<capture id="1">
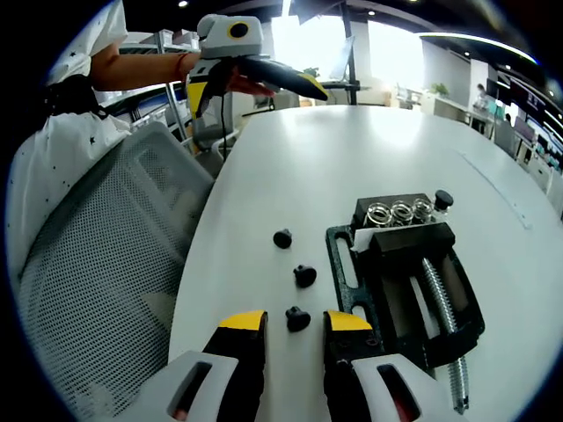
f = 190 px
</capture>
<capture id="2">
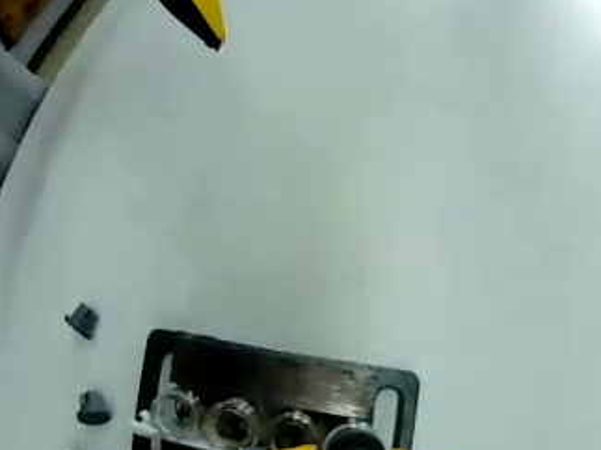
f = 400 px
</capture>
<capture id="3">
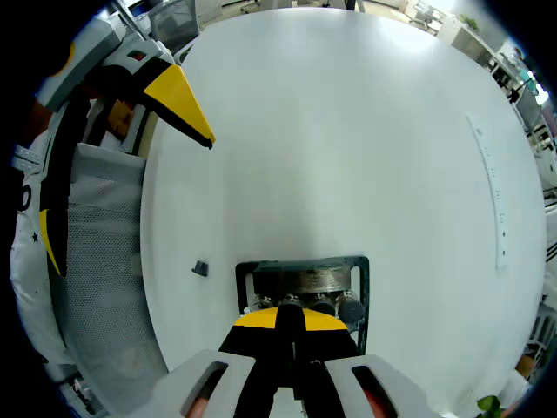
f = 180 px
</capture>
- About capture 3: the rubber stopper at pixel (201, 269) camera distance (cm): 18.0
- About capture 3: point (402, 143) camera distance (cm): 18.5
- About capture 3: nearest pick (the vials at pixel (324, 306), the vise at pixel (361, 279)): vials
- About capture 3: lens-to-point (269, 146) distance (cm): 19.7
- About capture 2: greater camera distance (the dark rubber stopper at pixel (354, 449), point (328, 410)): point (328, 410)
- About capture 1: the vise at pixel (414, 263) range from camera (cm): 11.8
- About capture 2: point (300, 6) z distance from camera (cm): 27.6
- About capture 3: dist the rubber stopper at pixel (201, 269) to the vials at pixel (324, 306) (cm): 13.4
